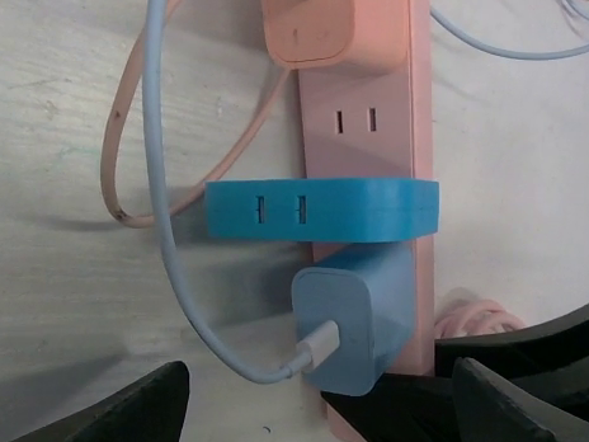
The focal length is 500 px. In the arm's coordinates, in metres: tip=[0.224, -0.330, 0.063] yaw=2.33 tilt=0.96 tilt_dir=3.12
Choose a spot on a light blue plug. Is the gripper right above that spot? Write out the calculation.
Light blue plug: at (353, 329)
Going straight down, the gripper lands at: (225, 332)
Offset right in the image ≈ 0.010 m
Offset up in the image ≈ 0.012 m
Image right, in the arm's axes = (cos(yaw), sin(yaw)) = (cos(2.33), sin(2.33)) = (-0.688, 0.725)
Image up, in the arm's axes = (-sin(yaw), cos(yaw)) = (-0.725, -0.688)
Move = offset right · image right + offset up · image up = 0.010 · (-0.688, 0.725) + 0.012 · (-0.725, -0.688) = (-0.016, -0.001) m
Goal = tip + move = (0.224, -0.330) + (-0.016, -0.001) = (0.208, -0.331) m
Length of the move = √((-0.016)² + (-0.001)²) = 0.016 m
Lined up (within 0.02 m)? 0.016 < 0.02, so yes
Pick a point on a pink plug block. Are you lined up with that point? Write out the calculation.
Pink plug block: at (311, 24)
Going straight down, the gripper lands at: (225, 332)
Offset right in the image ≈ 0.005 m
Offset up in the image ≈ 0.098 m
Image right, in the arm's axes = (cos(yaw), sin(yaw)) = (cos(2.33), sin(2.33)) = (-0.688, 0.725)
Image up, in the arm's axes = (-sin(yaw), cos(yaw)) = (-0.725, -0.688)
Move = offset right · image right + offset up · image up = 0.005 · (-0.688, 0.725) + 0.098 · (-0.725, -0.688) = (-0.074, -0.064) m
Goal = tip + move = (0.224, -0.330) + (-0.074, -0.064) = (0.150, -0.394) m
Length of the move = √((-0.074)² + (-0.064)²) = 0.098 m
Lined up (within 0.02 m)? 0.098 ≥ 0.02, so no
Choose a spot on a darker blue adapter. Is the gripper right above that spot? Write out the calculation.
Darker blue adapter: at (321, 211)
Going straight down, the gripper lands at: (225, 332)
Offset right in the image ≈ -0.008 m (measured parallel to the ground, though from here the point appears right of the landing spot)
Offset up in the image ≈ 0.048 m
Image right, in the arm's axes = (cos(yaw), sin(yaw)) = (cos(2.33), sin(2.33)) = (-0.688, 0.725)
Image up, in the arm's axes = (-sin(yaw), cos(yaw)) = (-0.725, -0.688)
Move = offset right · image right + offset up · image up = -0.008 · (-0.688, 0.725) + 0.048 · (-0.725, -0.688) = (-0.029, -0.039) m
Goal = tip + move = (0.224, -0.330) + (-0.029, -0.039) = (0.195, -0.369) m
Length of the move = √((-0.029)² + (-0.039)²) = 0.049 m
Lined up (within 0.02 m)? 0.049 ≥ 0.02, so no
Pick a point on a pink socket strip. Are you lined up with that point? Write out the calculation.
Pink socket strip: at (359, 132)
Going straight down, the gripper lands at: (225, 332)
Offset right in the image ≈ 0.035 m
Offset up in the image ≈ 0.072 m
Image right, in the arm's axes = (cos(yaw), sin(yaw)) = (cos(2.33), sin(2.33)) = (-0.688, 0.725)
Image up, in the arm's axes = (-sin(yaw), cos(yaw)) = (-0.725, -0.688)
Move = offset right · image right + offset up · image up = 0.035 · (-0.688, 0.725) + 0.072 · (-0.725, -0.688) = (-0.076, -0.024) m
Goal = tip + move = (0.224, -0.330) + (-0.076, -0.024) = (0.148, -0.354) m
Length of the move = √((-0.076)² + (-0.024)²) = 0.080 m
Lined up (within 0.02 m)? 0.080 ≥ 0.02, so no
